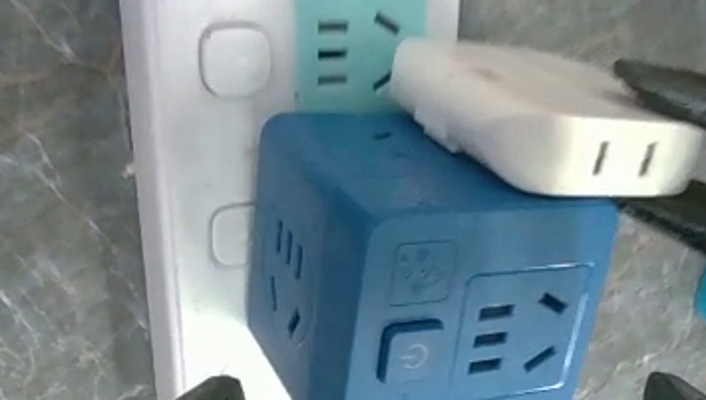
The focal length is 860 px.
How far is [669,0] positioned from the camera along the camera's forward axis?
0.29 metres

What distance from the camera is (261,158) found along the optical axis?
0.655 feet

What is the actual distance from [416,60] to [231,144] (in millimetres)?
47

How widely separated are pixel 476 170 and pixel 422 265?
0.03 m

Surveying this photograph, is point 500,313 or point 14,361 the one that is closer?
point 500,313

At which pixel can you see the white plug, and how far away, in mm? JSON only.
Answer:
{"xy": [545, 118], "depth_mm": 164}

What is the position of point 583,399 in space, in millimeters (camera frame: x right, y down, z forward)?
(93, 80, 332)

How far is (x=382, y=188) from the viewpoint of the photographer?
0.17 m

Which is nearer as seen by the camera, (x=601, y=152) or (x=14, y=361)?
(x=601, y=152)

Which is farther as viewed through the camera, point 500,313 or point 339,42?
point 339,42

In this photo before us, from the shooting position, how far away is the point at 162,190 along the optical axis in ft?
0.66

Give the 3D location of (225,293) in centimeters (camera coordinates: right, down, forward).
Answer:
(-3.0, 2.3, 21.4)

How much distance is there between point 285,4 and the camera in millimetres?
200

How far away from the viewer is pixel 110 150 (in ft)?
0.74

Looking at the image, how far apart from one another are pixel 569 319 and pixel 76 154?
12.7 centimetres

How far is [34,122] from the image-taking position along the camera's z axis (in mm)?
215

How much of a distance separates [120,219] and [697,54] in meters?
0.20

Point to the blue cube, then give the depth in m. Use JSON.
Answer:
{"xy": [430, 307], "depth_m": 0.162}

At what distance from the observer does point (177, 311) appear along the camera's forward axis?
0.21 meters
